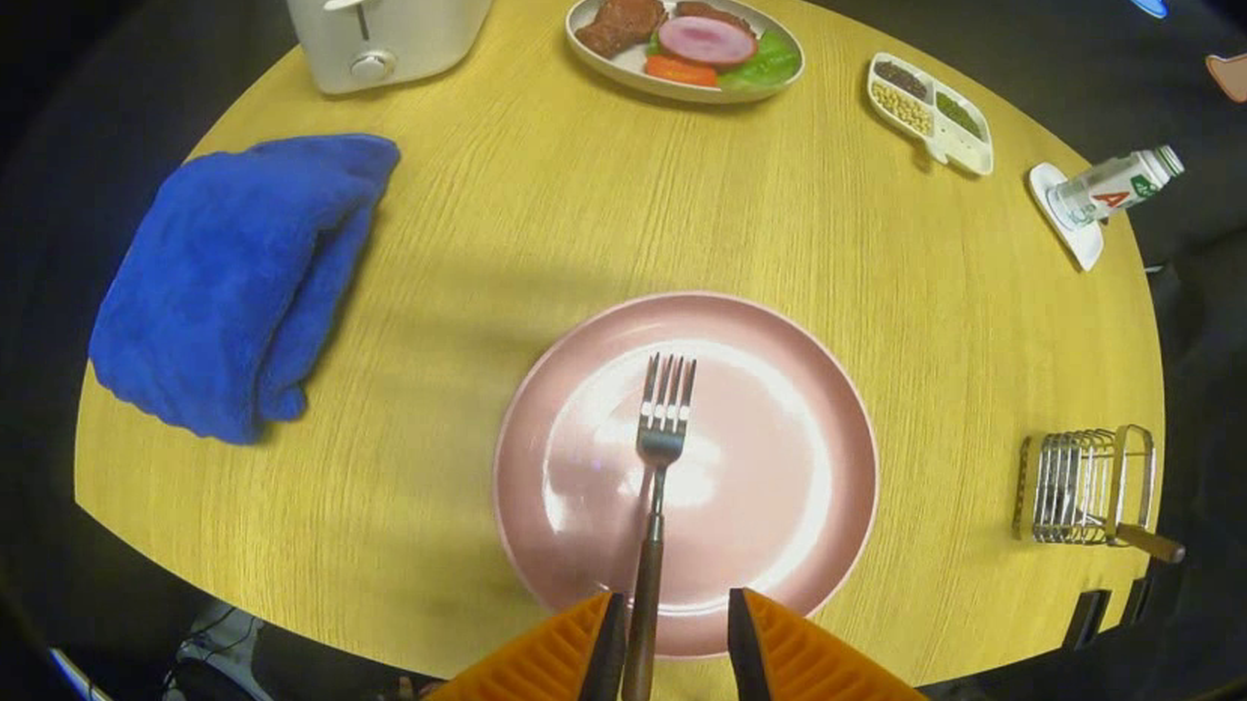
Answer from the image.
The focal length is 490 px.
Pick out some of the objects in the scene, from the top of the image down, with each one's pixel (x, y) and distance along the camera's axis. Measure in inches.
pink ham slice: [698, 39]; 11.3 in
green lettuce: [775, 60]; 12.4 in
white tray: [949, 142]; 14.2 in
white tray: [1085, 244]; 16.6 in
metal wire rack: [1073, 486]; 12.0 in
pink plate: [772, 491]; 10.5 in

